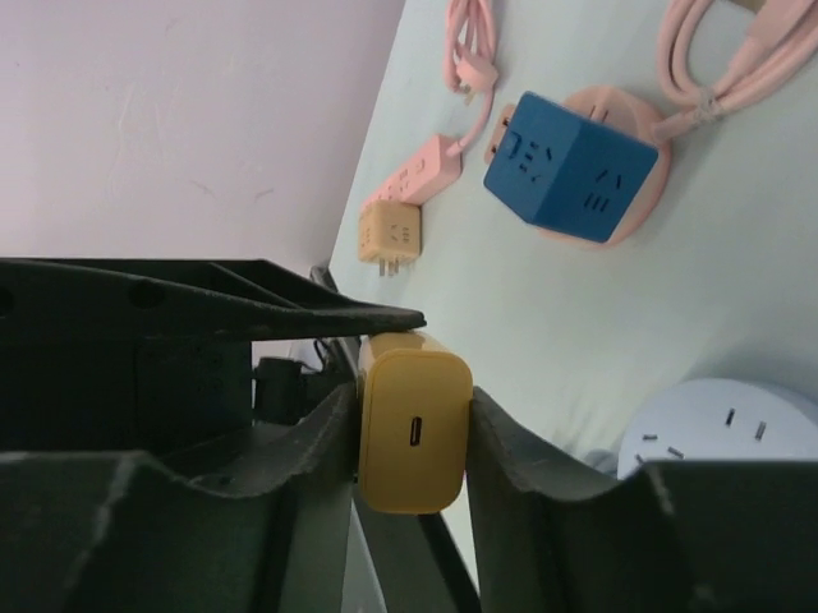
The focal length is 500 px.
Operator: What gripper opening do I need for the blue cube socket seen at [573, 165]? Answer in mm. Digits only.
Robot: 58
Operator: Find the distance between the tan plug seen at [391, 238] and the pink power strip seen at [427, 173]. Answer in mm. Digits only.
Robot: 80
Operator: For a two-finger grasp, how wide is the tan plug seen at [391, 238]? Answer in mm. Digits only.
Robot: 73
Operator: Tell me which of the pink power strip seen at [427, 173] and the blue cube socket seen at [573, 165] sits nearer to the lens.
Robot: blue cube socket
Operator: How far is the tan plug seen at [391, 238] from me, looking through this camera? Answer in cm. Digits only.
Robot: 54.5
